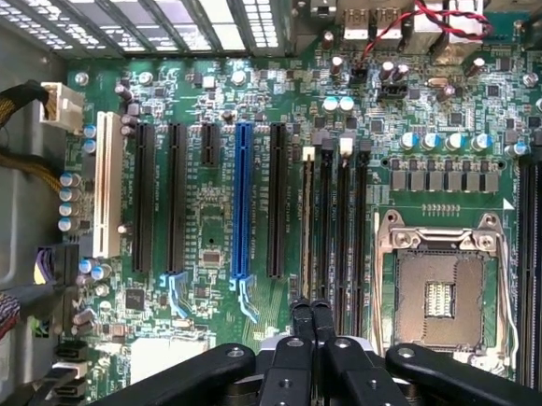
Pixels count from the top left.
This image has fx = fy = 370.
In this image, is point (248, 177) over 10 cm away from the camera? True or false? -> True
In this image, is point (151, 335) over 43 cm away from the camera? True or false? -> False
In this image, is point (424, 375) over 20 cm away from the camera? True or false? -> False
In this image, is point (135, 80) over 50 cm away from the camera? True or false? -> False
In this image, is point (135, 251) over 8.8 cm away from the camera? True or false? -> True
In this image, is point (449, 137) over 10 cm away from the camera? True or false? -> True
